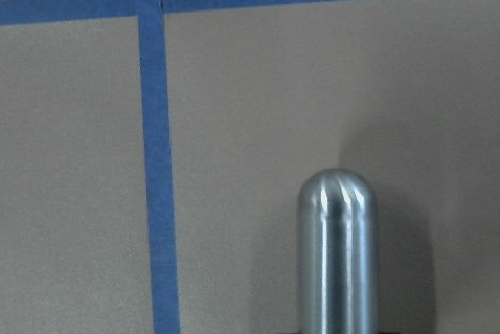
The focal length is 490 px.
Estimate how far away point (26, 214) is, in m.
0.181
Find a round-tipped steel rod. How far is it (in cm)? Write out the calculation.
Location: (337, 199)
Opposite edges: (298, 258), (376, 258)
Span in the image = 376 - 298 = 78 px
Actual span ≈ 2.5 cm
Distance from the camera = focal length × actual span / span in the image = 490 × 2.5 / 78 = 15.7 cm
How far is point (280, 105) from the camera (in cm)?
17.2
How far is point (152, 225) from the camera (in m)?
0.176
